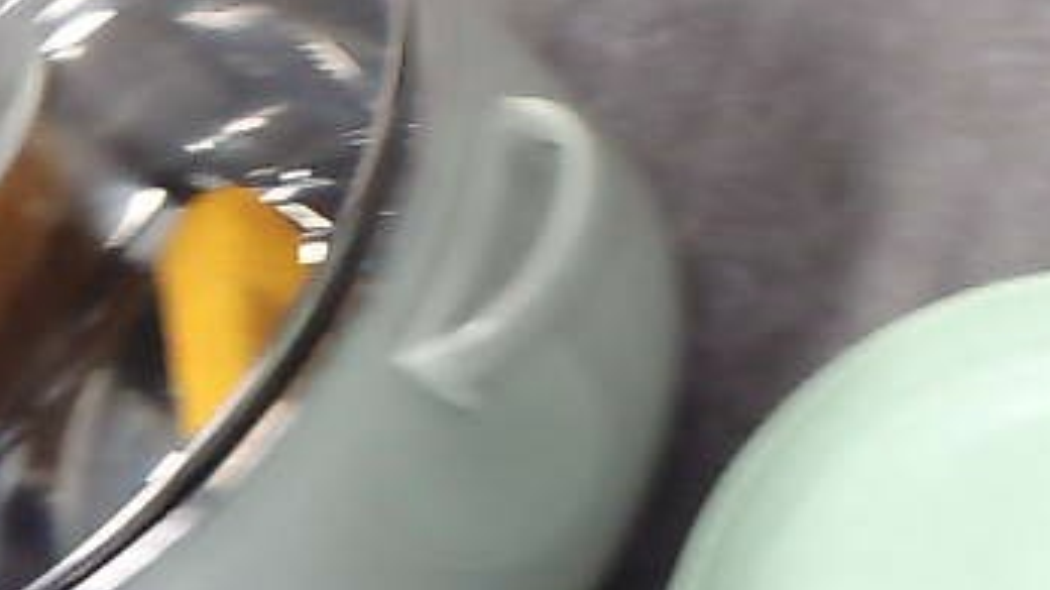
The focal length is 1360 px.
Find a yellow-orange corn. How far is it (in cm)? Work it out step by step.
Position in the image: (222, 295)
Endpoints: (167, 364), (273, 209)
Size in the image = √((273 - 167)² + (364 - 209)²) = 188 px
True size ≈ 5.9 cm
Depth = focal length × true size / size in the image = 1360 × 5.9 / 188 = 42.7 cm
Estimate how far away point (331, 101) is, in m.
0.413
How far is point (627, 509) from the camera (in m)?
0.369
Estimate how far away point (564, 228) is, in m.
0.292
